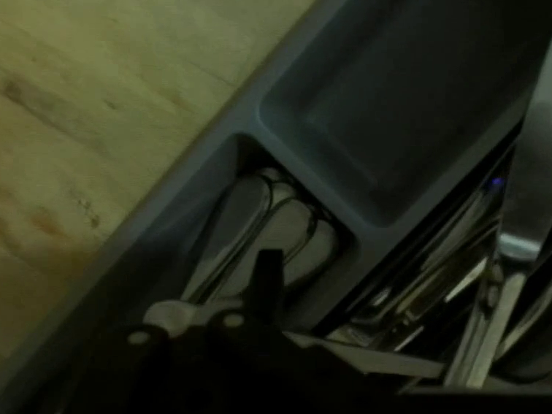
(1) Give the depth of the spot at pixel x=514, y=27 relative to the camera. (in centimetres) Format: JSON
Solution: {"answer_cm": 20.0}
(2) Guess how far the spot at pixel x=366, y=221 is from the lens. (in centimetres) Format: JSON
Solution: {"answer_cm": 17.6}
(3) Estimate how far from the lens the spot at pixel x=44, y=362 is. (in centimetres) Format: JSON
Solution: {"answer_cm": 22.4}
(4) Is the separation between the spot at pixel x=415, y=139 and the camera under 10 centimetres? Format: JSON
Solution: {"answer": false}
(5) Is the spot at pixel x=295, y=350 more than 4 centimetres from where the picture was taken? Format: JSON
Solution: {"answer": true}
